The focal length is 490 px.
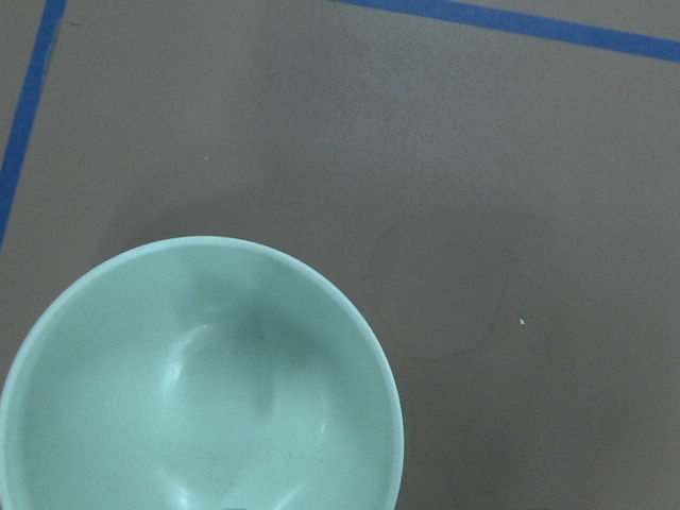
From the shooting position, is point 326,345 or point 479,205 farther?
point 479,205

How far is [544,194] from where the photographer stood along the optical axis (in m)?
0.215

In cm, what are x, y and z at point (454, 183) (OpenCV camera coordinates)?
(5.0, -3.1, 21.5)

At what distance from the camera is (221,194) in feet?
0.706

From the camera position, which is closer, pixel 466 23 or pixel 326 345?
pixel 326 345

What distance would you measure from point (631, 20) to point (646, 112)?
1.67 inches

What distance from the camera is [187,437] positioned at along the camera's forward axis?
0.194 m

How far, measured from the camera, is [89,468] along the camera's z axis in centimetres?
17.5

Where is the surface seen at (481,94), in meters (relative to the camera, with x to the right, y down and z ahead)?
(0.063, -0.071, 0.218)

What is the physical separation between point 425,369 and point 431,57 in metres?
0.137

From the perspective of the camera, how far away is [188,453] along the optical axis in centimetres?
19.3

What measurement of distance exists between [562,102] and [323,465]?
0.605 ft

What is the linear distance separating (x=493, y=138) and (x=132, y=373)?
0.178 m

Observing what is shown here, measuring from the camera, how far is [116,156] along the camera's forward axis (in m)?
0.216

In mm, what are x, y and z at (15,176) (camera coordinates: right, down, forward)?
(-144, -34, 217)

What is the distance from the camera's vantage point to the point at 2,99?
0.218 meters

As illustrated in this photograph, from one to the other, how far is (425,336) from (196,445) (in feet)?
0.340

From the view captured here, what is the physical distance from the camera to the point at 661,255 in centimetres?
21.4

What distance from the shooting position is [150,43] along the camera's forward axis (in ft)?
0.718

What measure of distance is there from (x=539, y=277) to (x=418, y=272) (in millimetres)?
53
